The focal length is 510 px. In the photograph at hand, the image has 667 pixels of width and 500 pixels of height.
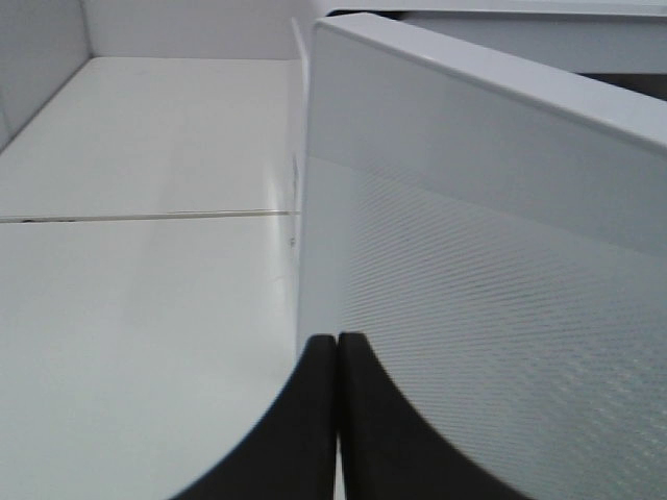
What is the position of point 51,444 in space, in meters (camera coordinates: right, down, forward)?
(-0.176, 0.137, 0.327)

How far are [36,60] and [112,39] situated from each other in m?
0.200

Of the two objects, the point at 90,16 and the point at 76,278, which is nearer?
the point at 76,278

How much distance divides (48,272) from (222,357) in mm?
191

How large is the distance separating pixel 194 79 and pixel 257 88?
0.116 meters

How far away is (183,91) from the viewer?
32.06 inches

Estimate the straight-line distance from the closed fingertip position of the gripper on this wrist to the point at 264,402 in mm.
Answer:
249

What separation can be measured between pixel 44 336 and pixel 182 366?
11.4 centimetres

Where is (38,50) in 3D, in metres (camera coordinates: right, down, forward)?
(-0.407, -0.245, 0.720)

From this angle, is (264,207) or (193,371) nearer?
(193,371)

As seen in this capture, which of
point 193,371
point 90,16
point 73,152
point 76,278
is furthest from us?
point 90,16

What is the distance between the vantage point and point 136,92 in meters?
0.807

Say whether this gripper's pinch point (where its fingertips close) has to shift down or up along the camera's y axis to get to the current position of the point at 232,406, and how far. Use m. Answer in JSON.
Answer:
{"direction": "down", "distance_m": 0.090}

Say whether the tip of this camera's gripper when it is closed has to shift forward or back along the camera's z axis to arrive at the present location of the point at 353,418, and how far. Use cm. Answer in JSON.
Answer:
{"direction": "back", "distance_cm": 3.6}

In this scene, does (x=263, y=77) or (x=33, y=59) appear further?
(x=263, y=77)

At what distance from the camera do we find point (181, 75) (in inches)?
34.58

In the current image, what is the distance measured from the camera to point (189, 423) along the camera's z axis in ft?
1.118

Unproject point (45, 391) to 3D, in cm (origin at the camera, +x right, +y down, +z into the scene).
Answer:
(-19.8, 11.3, 35.9)

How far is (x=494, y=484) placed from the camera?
0.062 meters

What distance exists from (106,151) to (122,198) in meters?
0.120

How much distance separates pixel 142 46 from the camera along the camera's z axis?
90.2cm

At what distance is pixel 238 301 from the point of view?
0.434 m

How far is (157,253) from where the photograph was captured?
0.480 m

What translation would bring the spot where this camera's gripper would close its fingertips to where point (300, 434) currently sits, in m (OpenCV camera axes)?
(-0.005, -0.001, -0.044)

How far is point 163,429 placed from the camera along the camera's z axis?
1.106ft

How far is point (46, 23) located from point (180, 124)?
252mm

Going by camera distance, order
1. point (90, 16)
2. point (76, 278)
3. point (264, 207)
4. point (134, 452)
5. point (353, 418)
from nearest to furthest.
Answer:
point (353, 418)
point (134, 452)
point (76, 278)
point (264, 207)
point (90, 16)
